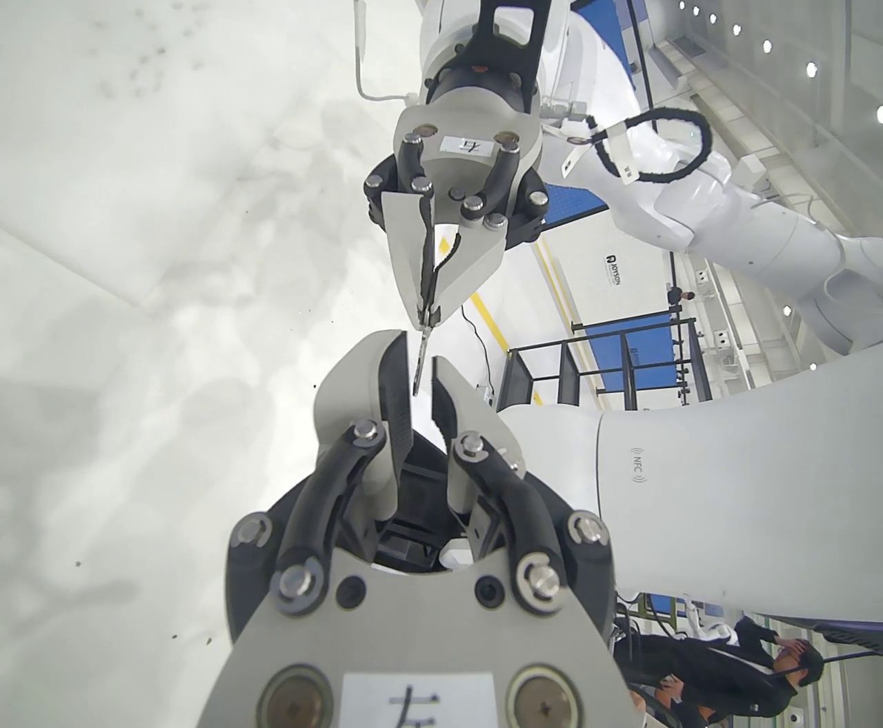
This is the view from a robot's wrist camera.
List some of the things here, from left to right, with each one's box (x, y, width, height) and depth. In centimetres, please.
1. black metal rack: [497, 306, 215, 106], 240.2 cm
2. blue panel: [584, 313, 93, 79], 301.2 cm

